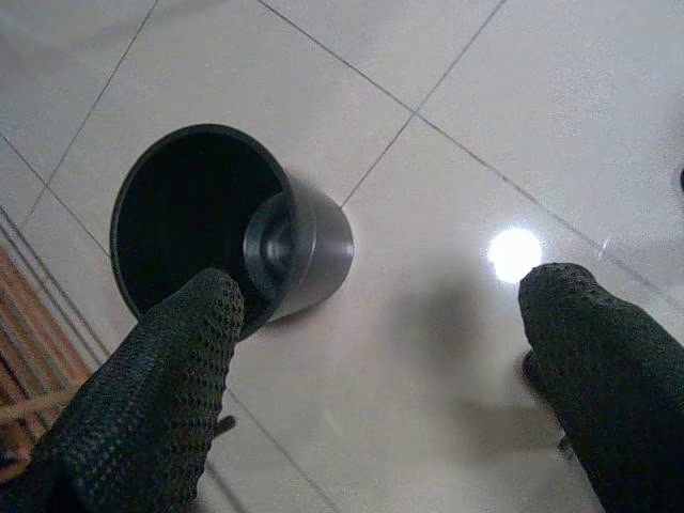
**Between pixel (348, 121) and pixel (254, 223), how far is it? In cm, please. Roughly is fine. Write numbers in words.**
twenty-three centimetres

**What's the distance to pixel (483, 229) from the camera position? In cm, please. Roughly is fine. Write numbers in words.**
sixty-two centimetres

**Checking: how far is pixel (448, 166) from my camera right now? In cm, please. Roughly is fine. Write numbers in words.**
sixty-three centimetres

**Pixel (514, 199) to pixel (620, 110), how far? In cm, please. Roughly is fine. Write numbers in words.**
seventeen centimetres

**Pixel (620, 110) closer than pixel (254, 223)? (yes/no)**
yes

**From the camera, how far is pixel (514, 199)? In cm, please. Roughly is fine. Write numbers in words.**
sixty centimetres

